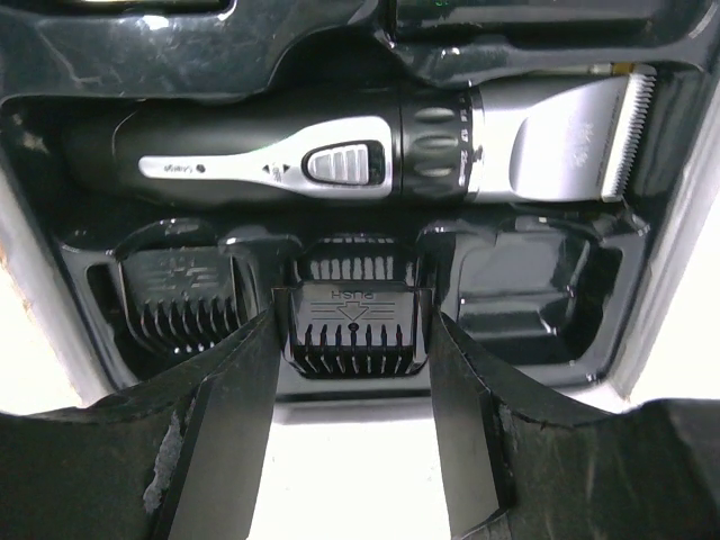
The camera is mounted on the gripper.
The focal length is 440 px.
**Question:** From where this photo was taken, how far away is the spot at pixel (366,452)? No need to be exact. Tell me briefly.
**Answer:** Its depth is about 11in.

**Question:** Let me know the depth of the spot at pixel (361,198). No need to be exact. Tell me briefly.
**Answer:** Roughly 5in.

**Question:** depth of the spot at pixel (539,282)
No need to be exact. Tell me briefly.
**Answer:** Roughly 6in.

**Question:** please estimate depth for the spot at pixel (488,71)
No need to be exact. Tell me briefly.
**Answer:** Depth: 5in.

**Question:** Could you estimate how far the spot at pixel (140,396) is from the camera? No need to be exact. Tell me briefly.
**Answer:** Depth: 3in.

**Question:** Give me the range from the camera to the spot at pixel (135,308). No need to be exact. Tell me briefly.
**Answer:** Looks like 6in.

